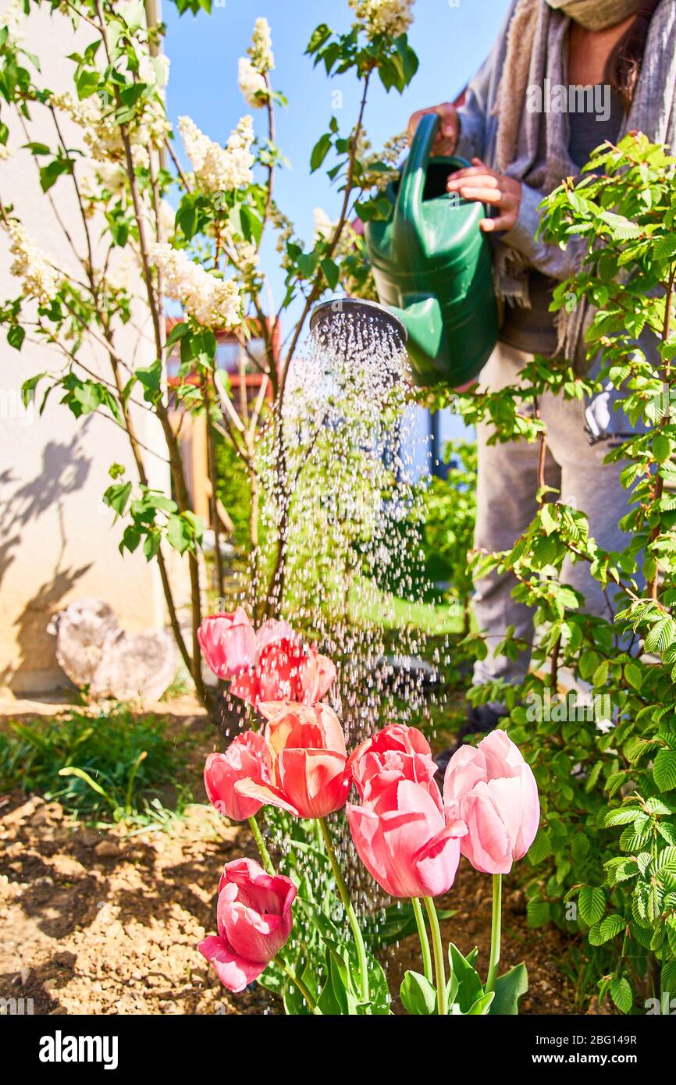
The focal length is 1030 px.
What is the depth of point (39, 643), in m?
2.221
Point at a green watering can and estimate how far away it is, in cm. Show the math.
Position in the image: (436, 268)
Edge pixels: (421, 119), (453, 385)
Size in the image = sqrt((453 - 421)^2 + (385 - 119)^2) = 268 px
Physical size ≈ 35.4 cm
Depth = focal length * physical size / size in the image = 1030 * 35.4 / 268 = 136.1 cm
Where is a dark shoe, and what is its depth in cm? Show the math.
Position in the image: (469, 727)
Edge pixels: (436, 773), (492, 709)
Size in the image = sqrt((492 - 436)^2 + (773 - 709)^2) = 85 px
Physical size ≈ 14.0 cm
Depth = focal length * physical size / size in the image = 1030 * 14.0 / 85 = 169.6 cm
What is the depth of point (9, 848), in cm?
152.3
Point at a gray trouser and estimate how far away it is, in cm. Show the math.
Position in the image: (522, 506)
Edge pixels: (519, 678), (528, 356)
Size in the image = sqrt((528 - 519)^2 + (678 - 356)^2) = 322 px
Physical size ≈ 52.3 cm
Depth = focal length * physical size / size in the image = 1030 * 52.3 / 322 = 167.3 cm
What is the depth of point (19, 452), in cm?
217.4
